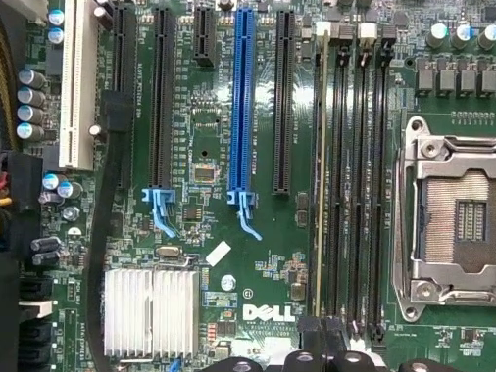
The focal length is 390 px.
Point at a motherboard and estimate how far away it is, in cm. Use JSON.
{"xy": [347, 145], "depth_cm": 19.3}
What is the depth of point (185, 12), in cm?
19.7
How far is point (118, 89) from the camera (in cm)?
19.0
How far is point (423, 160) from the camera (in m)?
0.190
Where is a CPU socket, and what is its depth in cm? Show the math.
Position in the image: (471, 194)
Endpoints: (470, 306), (473, 138)
Size in the image = √((473 − 470)² + (306 − 138)²) = 168 px
Physical size ≈ 8.3 cm
Depth = focal length × physical size / size in the image = 390 × 8.3 / 168 = 19.3 cm
